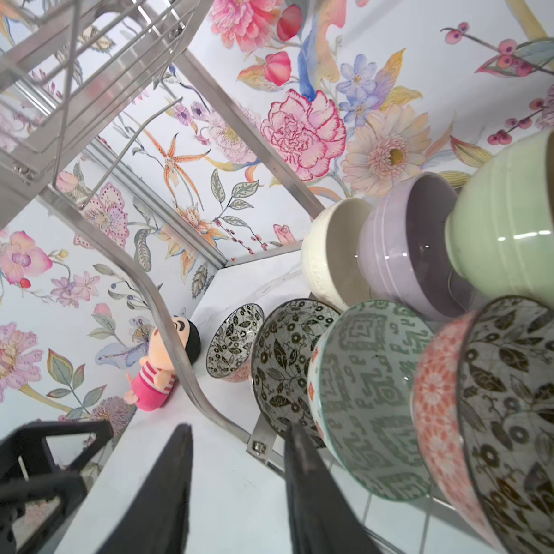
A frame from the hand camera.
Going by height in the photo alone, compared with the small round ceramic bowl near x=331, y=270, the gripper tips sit lower.
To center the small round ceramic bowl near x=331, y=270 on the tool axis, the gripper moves 0.091 m right and 0.046 m down.
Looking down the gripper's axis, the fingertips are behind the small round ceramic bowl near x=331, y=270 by 0.187 m.
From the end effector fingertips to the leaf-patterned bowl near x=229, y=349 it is 0.417 m.
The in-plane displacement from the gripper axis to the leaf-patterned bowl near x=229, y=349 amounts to 0.005 m left and 0.257 m down.
